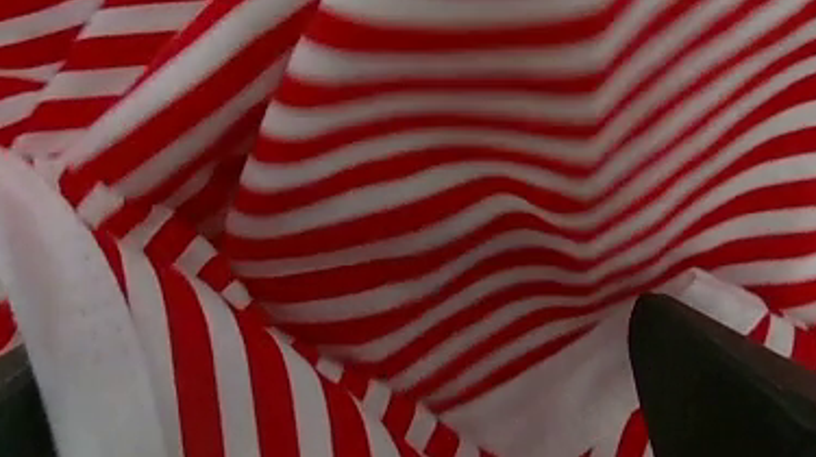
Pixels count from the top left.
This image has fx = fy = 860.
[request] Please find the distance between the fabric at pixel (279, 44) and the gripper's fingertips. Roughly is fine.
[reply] 2 inches.
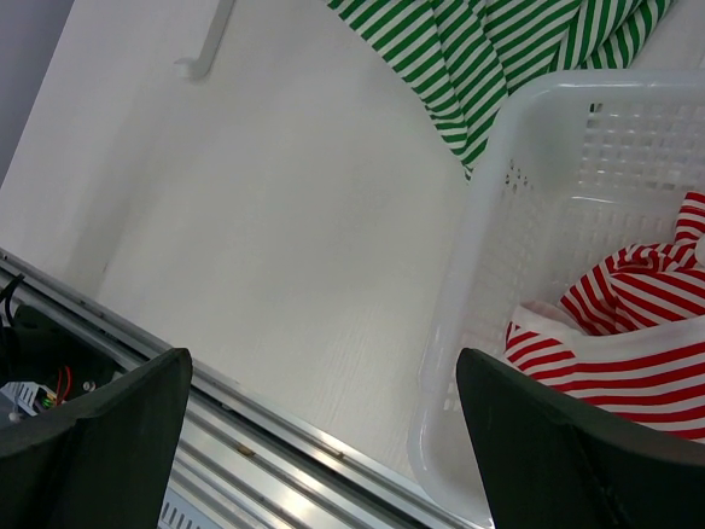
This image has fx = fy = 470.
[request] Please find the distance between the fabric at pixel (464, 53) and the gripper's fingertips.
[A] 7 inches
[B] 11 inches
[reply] B
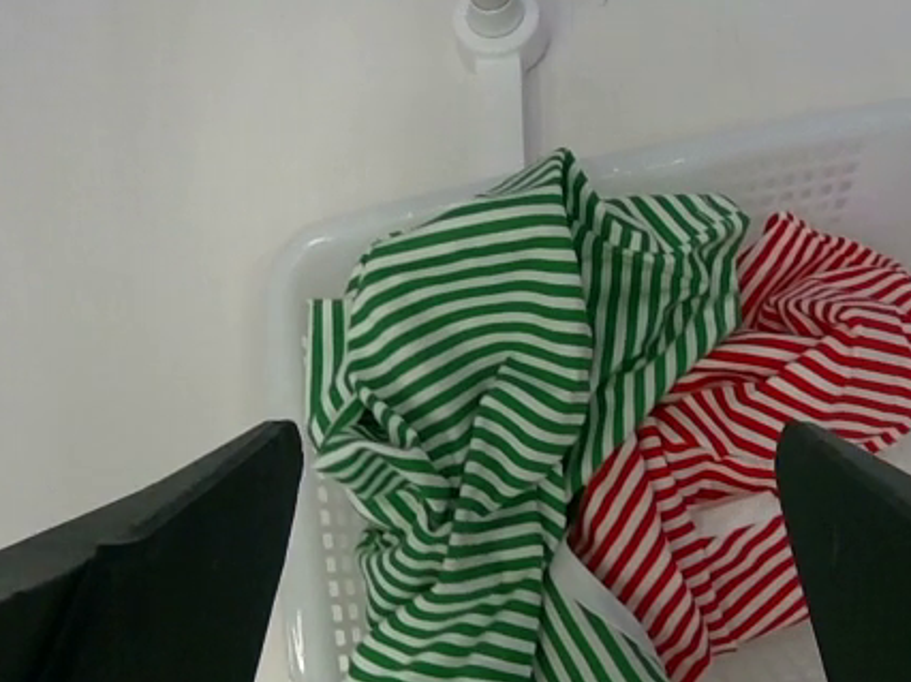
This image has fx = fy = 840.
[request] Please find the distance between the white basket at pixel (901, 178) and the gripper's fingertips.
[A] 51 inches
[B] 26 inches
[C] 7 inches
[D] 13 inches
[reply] D
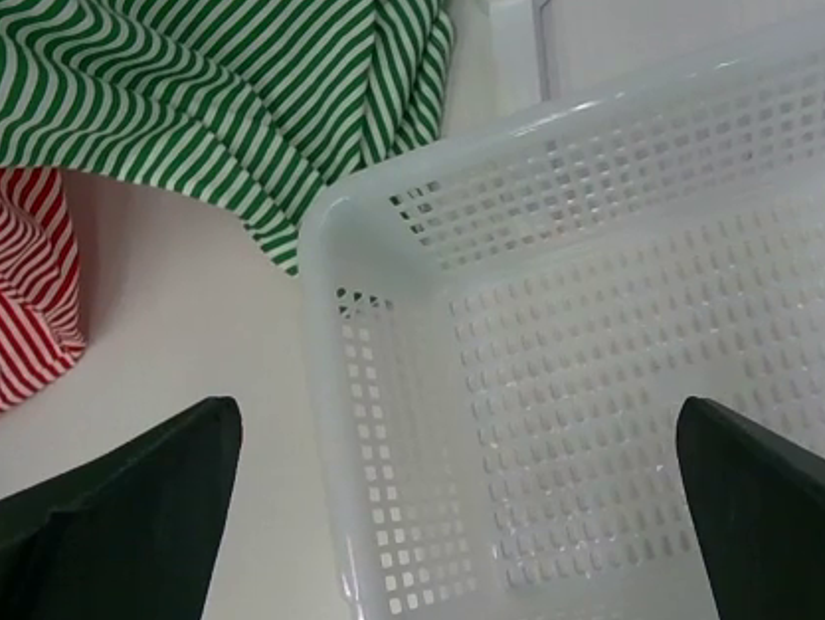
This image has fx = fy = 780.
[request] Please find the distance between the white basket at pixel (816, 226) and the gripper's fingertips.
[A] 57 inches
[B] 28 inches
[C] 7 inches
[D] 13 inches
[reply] D
